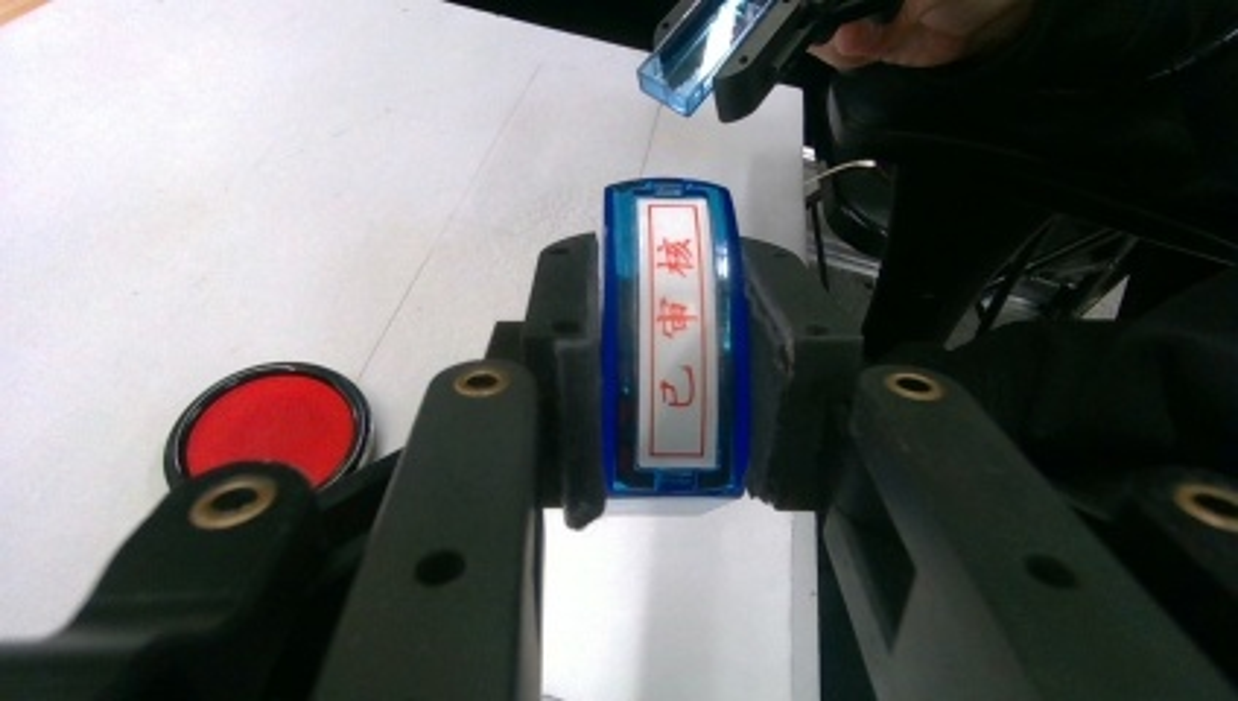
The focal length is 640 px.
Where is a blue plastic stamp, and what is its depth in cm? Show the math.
Location: (673, 261)
Edge pixels: (675, 179), (675, 495)
Size in the image = 495 - 179 = 316 px
Physical size ≈ 5.3 cm
Distance from the camera = focal length * physical size / size in the image = 640 * 5.3 / 316 = 10.7 cm
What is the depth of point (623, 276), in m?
0.103
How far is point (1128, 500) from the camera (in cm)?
6.4
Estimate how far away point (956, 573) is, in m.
0.055
